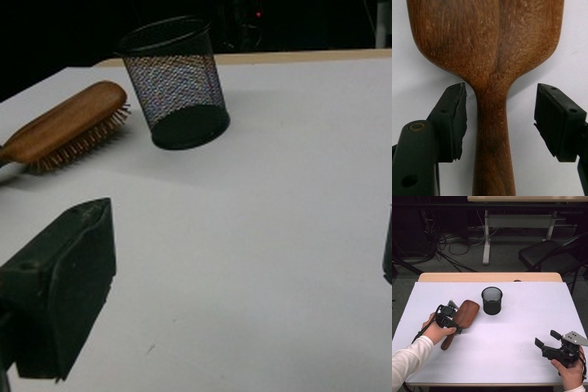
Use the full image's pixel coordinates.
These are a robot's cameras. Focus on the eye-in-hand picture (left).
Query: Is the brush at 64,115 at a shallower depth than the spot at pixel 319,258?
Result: No.
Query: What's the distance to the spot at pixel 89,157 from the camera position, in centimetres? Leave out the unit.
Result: 38.0
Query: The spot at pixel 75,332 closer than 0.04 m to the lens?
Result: No.
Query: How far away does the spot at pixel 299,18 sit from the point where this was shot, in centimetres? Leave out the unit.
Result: 173.4
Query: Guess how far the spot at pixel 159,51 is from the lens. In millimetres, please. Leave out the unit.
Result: 284
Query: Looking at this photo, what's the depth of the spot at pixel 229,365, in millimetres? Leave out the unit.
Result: 172
